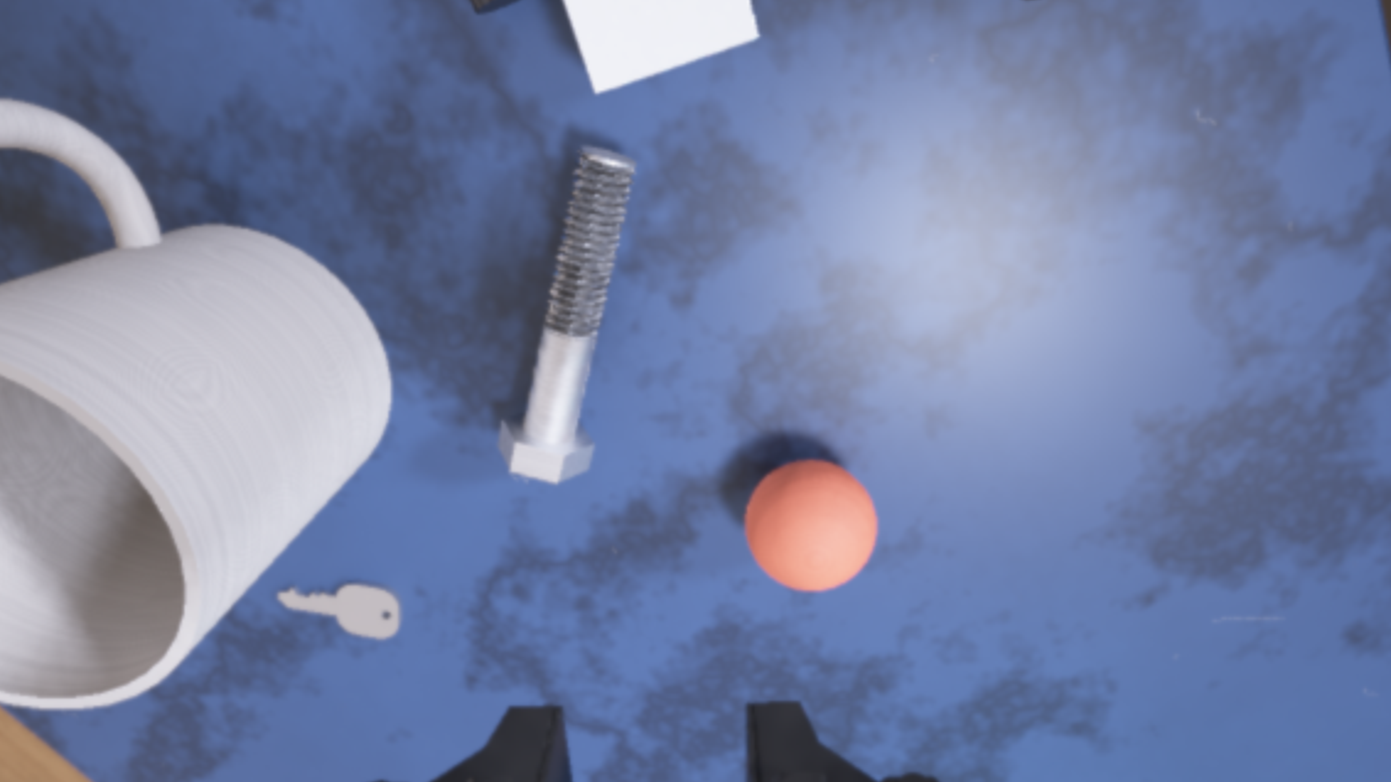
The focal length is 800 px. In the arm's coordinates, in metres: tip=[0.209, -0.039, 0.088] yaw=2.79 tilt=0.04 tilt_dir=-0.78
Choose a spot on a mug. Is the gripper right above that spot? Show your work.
Mug: pixel (165, 379)
Going straight down, the gripper lands at: (696, 398)
Offset right in the picture ≈ -0.106 m
Offset up in the picture ≈ 0.039 m
Picture right, in the arm's axes = (cos(yaw), sin(yaw)) = (cos(2.79), sin(2.79)) = (-0.939, 0.344)
Picture up, in the arm's axes = (-sin(yaw), cos(yaw)) = (-0.344, -0.939)
Move = offset right × picture right + offset up × picture up = -0.106 × (-0.939, 0.344) + 0.039 × (-0.344, -0.939) = (0.086, -0.073) m
Target = tip + move = (0.209, -0.039) + (0.086, -0.073) = (0.295, -0.112) m
Length of the move = √(0.086² + (-0.073)²) = 0.113 m
Lined up (within 0.02 m)? 0.113 ≥ 0.02, so no
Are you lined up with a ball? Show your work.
Ball: pixel (809, 525)
Going straight down, the gripper lands at: (696, 398)
Offset right in the picture ≈ 0.033 m
Offset up in the picture ≈ -0.023 m
Picture right, in the arm's axes = (cos(yaw), sin(yaw)) = (cos(2.79), sin(2.79)) = (-0.939, 0.344)
Picture up, in the arm's axes = (-sin(yaw), cos(yaw)) = (-0.344, -0.939)
Move = offset right × picture right + offset up × picture up = 0.033 × (-0.939, 0.344) + (-0.023) × (-0.344, -0.939) = (-0.023, 0.033) m
Target = tip + move = (0.209, -0.039) + (-0.023, 0.033) = (0.186, -0.006) m
Length of the move = √((-0.023)² + 0.033²) = 0.040 m
Lined up (within 0.02 m)? 0.040 ≥ 0.02, so no
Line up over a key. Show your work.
Key: pixel (355, 606)
Going straight down, the gripper lands at: (696, 398)
Offset right in the picture ≈ -0.125 m
Offset up in the picture ≈ -0.078 m
Picture right, in the arm's axes = (cos(yaw), sin(yaw)) = (cos(2.79), sin(2.79)) = (-0.939, 0.344)
Picture up, in the arm's axes = (-sin(yaw), cos(yaw)) = (-0.344, -0.939)
Move = offset right × picture right + offset up × picture up = -0.125 × (-0.939, 0.344) + (-0.078) × (-0.344, -0.939) = (0.144, 0.030) m
Target = tip + move = (0.209, -0.039) + (0.144, 0.030) = (0.353, -0.009) m
Length of the move = √(0.144² + 0.030²) = 0.147 m
Lined up to begin with (within 0.02 m)? 0.147 ≥ 0.02, so no
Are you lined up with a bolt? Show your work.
Bolt: pixel (571, 325)
Going straight down, the gripper lands at: (696, 398)
Offset right in the picture ≈ -0.033 m
Offset up in the picture ≈ 0.030 m
Picture right, in the arm's axes = (cos(yaw), sin(yaw)) = (cos(2.79), sin(2.79)) = (-0.939, 0.344)
Picture up, in the arm's axes = (-sin(yaw), cos(yaw)) = (-0.344, -0.939)
Move = offset right × picture right + offset up × picture up = -0.033 × (-0.939, 0.344) + 0.030 × (-0.344, -0.939) = (0.021, -0.040) m
Target = tip + move = (0.209, -0.039) + (0.021, -0.040) = (0.230, -0.079) m
Length of the move = √(0.021² + (-0.040)²) = 0.045 m
Lined up (within 0.02 m)? 0.045 ≥ 0.02, so no
